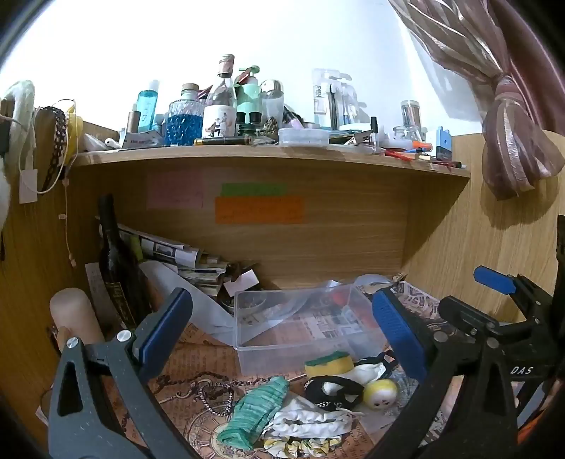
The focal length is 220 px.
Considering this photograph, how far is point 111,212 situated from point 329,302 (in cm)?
45.7

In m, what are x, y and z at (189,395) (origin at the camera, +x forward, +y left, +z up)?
(0.222, 0.134, -0.242)

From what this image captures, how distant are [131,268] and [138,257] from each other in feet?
0.179

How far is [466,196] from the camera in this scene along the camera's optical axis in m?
0.336

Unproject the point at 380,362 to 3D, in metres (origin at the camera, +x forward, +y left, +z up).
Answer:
(0.261, -0.150, -0.206)

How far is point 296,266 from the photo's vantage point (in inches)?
21.19

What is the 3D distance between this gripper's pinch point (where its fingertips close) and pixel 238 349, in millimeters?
192

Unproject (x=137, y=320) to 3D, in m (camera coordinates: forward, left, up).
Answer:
(0.274, 0.238, -0.151)

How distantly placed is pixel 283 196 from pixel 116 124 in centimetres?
49.7

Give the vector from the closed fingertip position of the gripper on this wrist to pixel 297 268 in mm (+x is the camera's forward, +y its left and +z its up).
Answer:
(409, -37, -67)

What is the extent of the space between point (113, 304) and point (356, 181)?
57.4 centimetres

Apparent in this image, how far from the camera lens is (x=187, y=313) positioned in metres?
0.098

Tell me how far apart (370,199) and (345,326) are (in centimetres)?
32.0

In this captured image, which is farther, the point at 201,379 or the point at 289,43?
the point at 289,43

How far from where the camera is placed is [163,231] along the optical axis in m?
0.468

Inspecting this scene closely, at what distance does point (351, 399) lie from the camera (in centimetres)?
21.1

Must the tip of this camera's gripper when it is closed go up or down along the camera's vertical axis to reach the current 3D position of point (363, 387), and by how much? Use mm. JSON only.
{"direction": "down", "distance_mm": 187}

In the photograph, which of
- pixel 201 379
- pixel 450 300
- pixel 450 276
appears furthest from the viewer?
pixel 450 276

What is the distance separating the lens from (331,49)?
44.3cm

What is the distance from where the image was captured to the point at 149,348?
6.2 cm

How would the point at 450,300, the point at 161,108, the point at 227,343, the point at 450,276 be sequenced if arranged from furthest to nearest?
1. the point at 161,108
2. the point at 450,276
3. the point at 227,343
4. the point at 450,300

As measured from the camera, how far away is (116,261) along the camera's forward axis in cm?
25.5

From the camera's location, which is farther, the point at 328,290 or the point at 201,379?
the point at 328,290

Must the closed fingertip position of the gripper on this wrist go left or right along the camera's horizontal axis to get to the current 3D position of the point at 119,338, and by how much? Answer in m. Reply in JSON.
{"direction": "left", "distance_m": 0.066}

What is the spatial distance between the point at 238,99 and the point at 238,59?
7.09 inches

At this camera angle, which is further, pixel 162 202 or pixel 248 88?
pixel 162 202

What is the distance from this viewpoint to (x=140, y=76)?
0.384 metres
